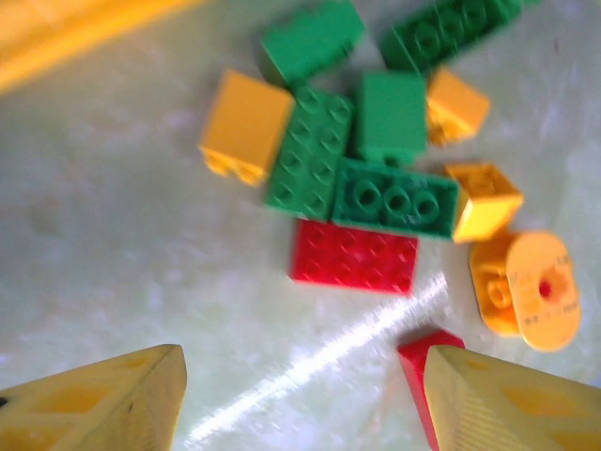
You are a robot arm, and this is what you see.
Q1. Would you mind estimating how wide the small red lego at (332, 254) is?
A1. Around 1.1 inches

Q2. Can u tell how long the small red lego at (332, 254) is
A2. Around 2.5 inches

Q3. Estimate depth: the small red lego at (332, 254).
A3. Around 7.2 inches

